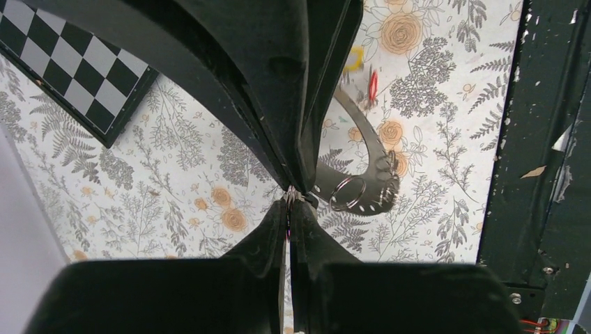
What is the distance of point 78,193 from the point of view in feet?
1.635

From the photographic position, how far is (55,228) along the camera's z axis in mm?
548

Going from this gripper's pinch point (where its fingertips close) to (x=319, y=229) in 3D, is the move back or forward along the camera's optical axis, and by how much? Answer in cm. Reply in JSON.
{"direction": "back", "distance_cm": 4.7}

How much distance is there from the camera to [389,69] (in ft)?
1.062

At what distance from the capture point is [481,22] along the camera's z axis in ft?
0.949

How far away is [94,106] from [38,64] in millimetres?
87

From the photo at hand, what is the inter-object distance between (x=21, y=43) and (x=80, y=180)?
20.8 centimetres

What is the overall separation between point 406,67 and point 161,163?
13.84 inches

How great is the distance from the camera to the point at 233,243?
46.9cm

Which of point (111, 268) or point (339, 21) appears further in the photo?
point (339, 21)

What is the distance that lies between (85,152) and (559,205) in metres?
0.642

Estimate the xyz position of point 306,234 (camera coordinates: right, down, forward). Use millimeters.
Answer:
(3, 21, 95)

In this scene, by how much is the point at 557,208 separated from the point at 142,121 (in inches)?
20.92

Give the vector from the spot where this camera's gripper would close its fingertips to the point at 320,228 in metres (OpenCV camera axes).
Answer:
(0.010, 0.001, -0.046)

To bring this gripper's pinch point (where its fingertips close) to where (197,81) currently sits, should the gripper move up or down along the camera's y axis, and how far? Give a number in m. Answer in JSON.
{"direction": "up", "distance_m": 0.041}

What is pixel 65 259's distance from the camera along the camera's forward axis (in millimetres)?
582

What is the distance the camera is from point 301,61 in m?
0.065

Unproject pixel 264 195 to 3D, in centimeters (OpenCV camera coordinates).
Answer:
(-4.5, 3.5, 42.1)

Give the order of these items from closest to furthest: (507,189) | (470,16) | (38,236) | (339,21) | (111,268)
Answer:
(111,268)
(339,21)
(470,16)
(507,189)
(38,236)

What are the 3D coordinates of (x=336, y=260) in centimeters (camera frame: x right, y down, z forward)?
(1.0, 2.3, 7.7)

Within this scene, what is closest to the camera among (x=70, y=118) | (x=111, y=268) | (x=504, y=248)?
(x=111, y=268)

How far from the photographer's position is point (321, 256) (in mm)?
80

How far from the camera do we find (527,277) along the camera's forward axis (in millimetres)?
381

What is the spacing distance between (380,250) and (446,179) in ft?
0.435

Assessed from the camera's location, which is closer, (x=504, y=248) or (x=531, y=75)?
(x=531, y=75)

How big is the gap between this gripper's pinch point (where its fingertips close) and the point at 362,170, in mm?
242

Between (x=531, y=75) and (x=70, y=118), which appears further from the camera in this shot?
(x=70, y=118)
